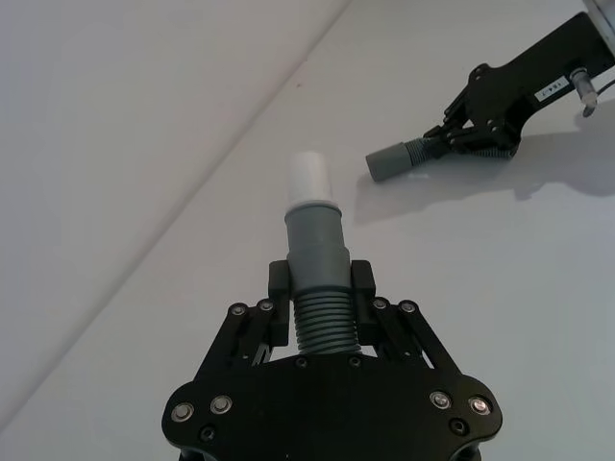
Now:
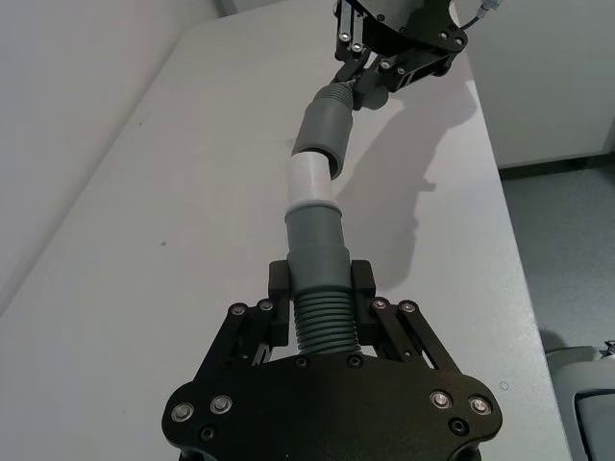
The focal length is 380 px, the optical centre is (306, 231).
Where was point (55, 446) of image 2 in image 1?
[191, 361]
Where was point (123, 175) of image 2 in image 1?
[278, 135]
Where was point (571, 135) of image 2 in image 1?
out of view
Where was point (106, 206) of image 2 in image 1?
[259, 163]
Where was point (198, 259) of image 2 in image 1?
hidden
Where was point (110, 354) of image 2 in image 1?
[243, 297]
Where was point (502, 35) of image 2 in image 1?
out of view
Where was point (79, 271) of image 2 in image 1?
[229, 217]
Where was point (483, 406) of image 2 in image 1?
on the gripper
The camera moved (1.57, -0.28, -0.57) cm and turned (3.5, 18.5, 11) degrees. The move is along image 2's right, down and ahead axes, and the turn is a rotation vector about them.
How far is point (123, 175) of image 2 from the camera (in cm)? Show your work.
Match in image 1: (278, 135)
Lens distortion: small
With the camera's turn undone = (278, 135) rotated by (-3.5, -18.5, -11) degrees = (131, 172)
Shift in x = 131 - 123 = 8 px, too small to triangulate
Depth: about 50.7 cm
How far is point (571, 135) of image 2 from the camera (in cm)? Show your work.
Match in image 1: out of view, so can't triangulate
Depth: about 116.6 cm
